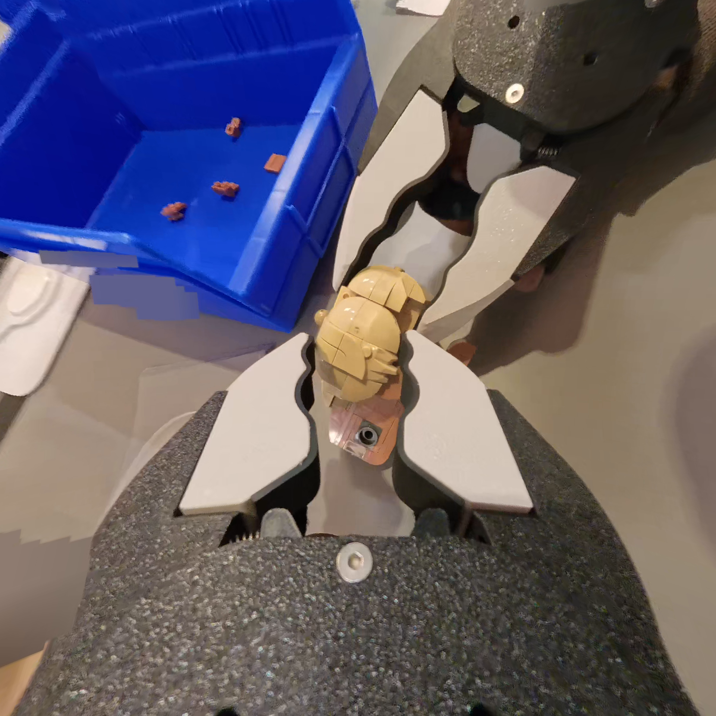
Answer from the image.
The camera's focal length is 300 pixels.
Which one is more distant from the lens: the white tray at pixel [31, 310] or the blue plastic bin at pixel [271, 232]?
white tray
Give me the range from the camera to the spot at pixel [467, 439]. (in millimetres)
76
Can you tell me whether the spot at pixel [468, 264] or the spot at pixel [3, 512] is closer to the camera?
spot at pixel [468, 264]
